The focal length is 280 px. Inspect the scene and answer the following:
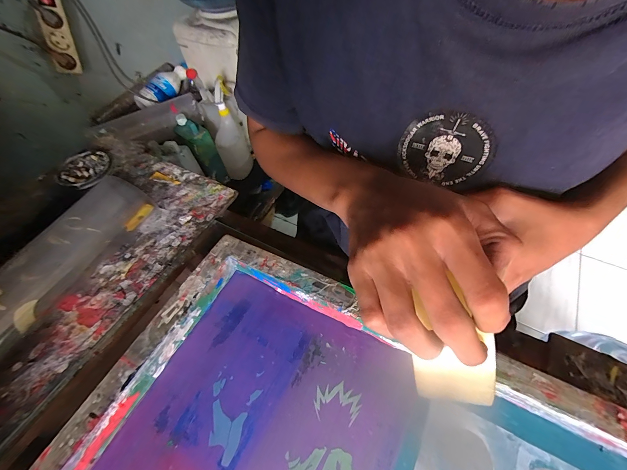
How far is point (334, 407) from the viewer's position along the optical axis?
30.4 cm

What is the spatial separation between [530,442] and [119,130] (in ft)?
3.259

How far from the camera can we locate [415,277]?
0.153 m

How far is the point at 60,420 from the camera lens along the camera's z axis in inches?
13.33

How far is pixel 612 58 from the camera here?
14.7 cm

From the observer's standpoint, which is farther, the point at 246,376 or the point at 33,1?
the point at 33,1

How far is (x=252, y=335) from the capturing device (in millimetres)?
352

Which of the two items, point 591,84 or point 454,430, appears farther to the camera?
point 454,430

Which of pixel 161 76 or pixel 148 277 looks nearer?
pixel 148 277

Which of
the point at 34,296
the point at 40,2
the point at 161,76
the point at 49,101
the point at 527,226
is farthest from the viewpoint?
the point at 161,76

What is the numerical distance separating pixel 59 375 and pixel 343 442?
350 mm

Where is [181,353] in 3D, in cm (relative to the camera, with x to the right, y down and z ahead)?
(-16.4, 14.8, 34.6)

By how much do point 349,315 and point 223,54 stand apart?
879 mm

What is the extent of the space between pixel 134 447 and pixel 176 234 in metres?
0.283

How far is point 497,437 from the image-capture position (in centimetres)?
28.1

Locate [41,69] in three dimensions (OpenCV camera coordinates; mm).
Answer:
(-714, -433, 730)

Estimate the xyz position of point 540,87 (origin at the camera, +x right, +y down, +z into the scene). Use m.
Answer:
(0.133, -0.087, 0.164)

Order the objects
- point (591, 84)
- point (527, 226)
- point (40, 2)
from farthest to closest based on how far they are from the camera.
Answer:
point (40, 2), point (527, 226), point (591, 84)

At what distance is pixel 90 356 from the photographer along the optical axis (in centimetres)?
35.6

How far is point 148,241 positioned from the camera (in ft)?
1.487

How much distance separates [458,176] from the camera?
230 millimetres

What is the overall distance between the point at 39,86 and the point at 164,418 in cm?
93.3

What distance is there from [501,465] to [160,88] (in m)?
1.154
